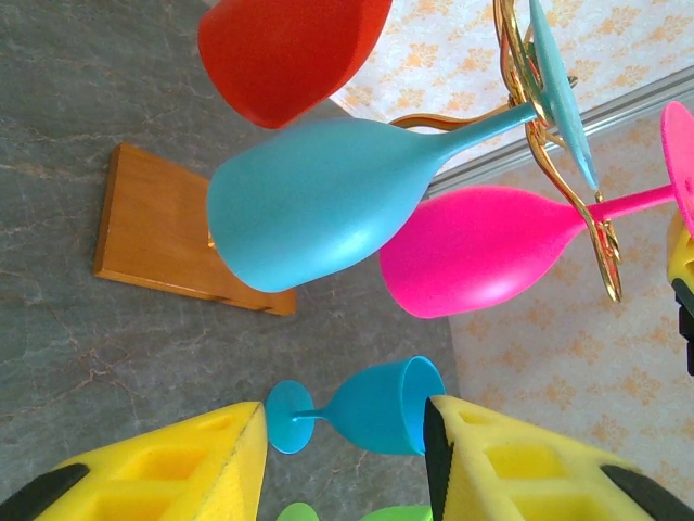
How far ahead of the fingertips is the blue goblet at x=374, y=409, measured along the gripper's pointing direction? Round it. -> about 8 inches
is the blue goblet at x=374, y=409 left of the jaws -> nope
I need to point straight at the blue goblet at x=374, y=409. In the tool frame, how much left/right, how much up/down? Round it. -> 1 inch to the right / 8 inches down
